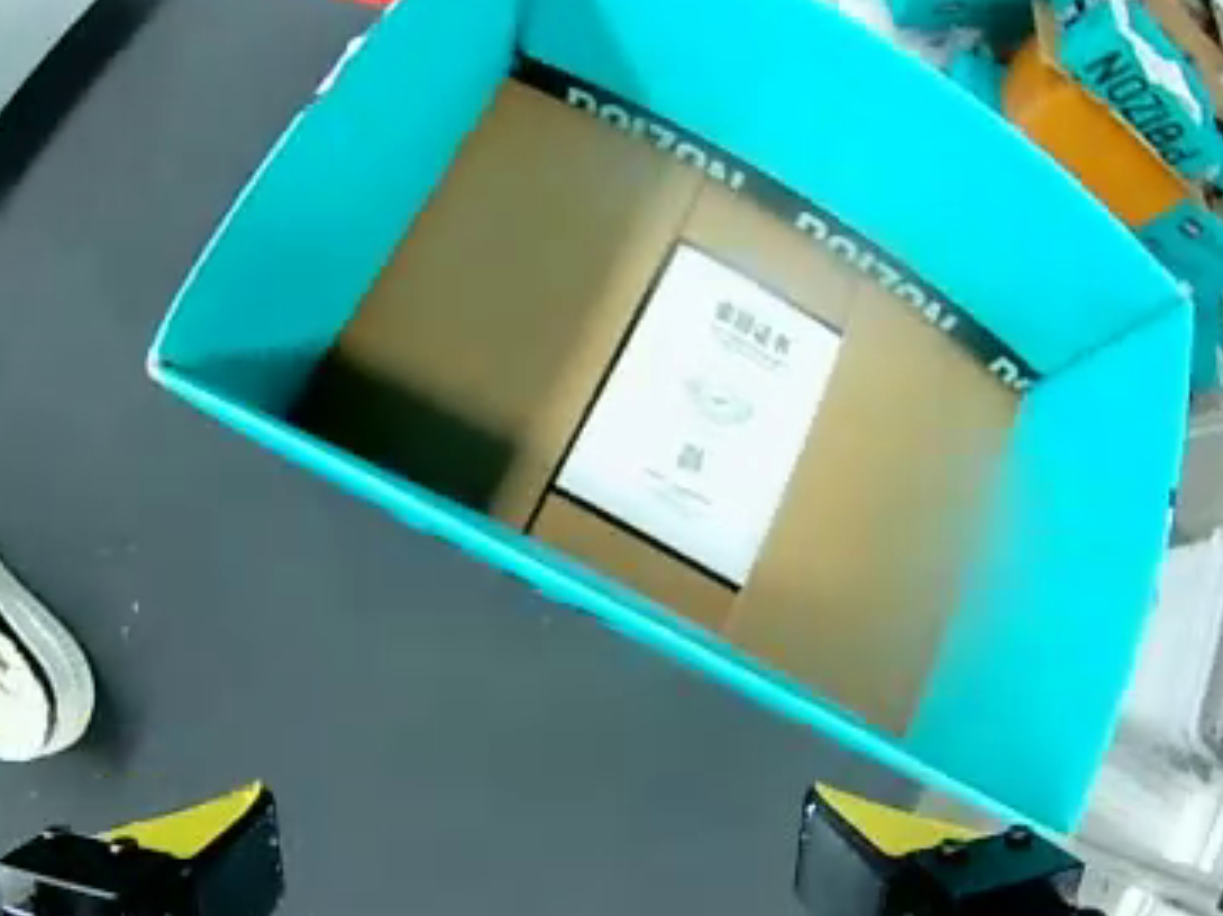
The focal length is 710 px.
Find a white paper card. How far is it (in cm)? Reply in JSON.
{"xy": [688, 446], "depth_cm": 37.2}
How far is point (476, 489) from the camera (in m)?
0.36
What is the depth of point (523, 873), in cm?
35.6
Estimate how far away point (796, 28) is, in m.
0.25
